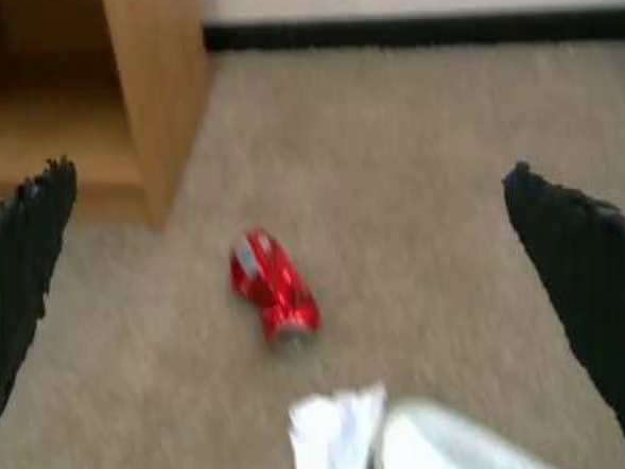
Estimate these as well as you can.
How much further away from here is the can near (274,293) than the slipper near (469,467), in cm? A rough figure will do. -> Approx. 11 centimetres
What's the range from the camera to the tissue near (332,446), in cm? A rough figure will do. -> Approx. 51 centimetres
Next, the distance between the slipper near (469,467) and the can near (274,293). (Unit: cm) A rough figure will do. -> Approx. 23 centimetres
Compute the depth of the point at (498,467) in camera coordinates. (Unit: cm) A rough figure will do. -> Approx. 47 centimetres
